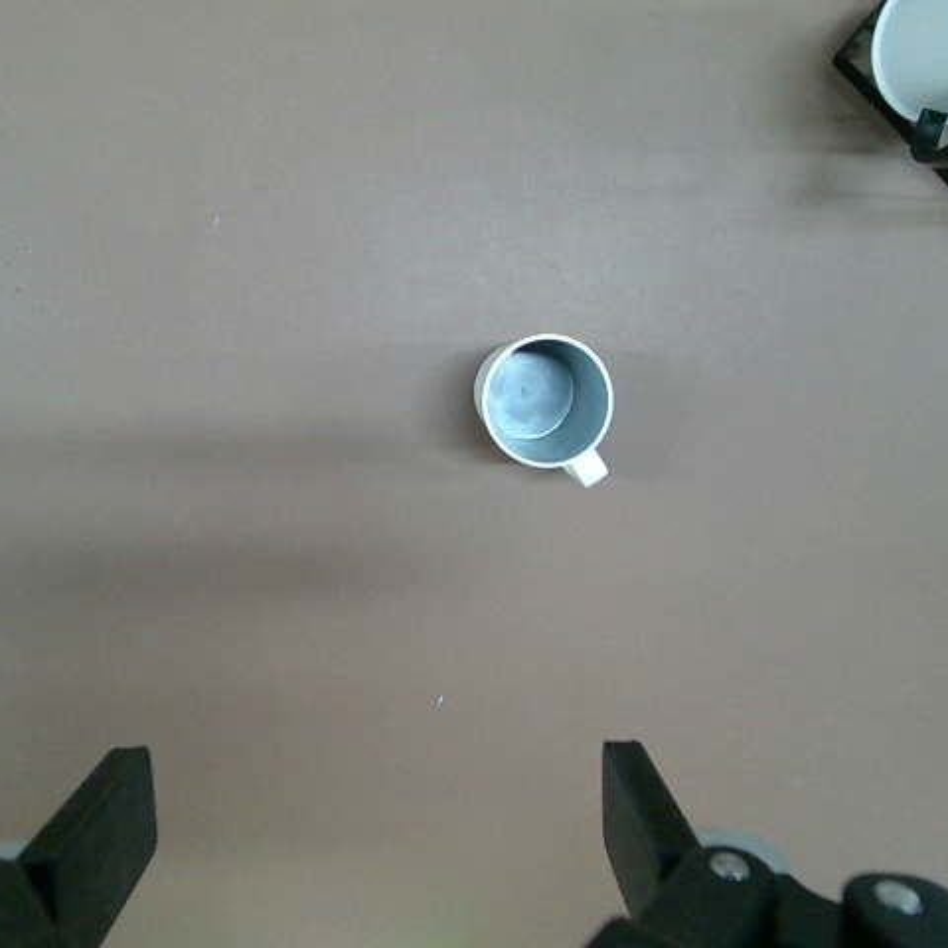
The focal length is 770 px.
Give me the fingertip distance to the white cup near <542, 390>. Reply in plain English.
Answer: The separation between the fingertips and the white cup near <542, 390> measures 0.430 m.
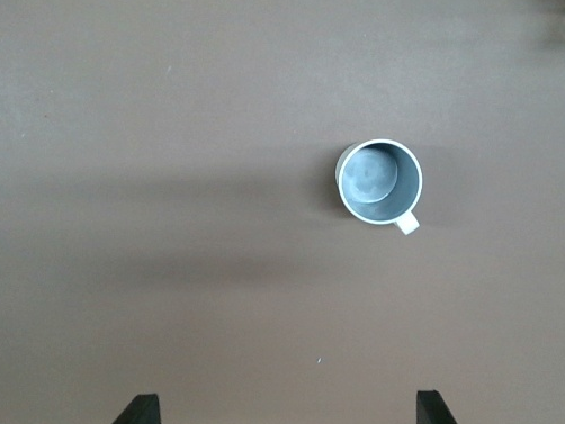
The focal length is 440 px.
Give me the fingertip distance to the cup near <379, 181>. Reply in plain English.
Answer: The separation between the fingertips and the cup near <379, 181> measures 0.384 m.
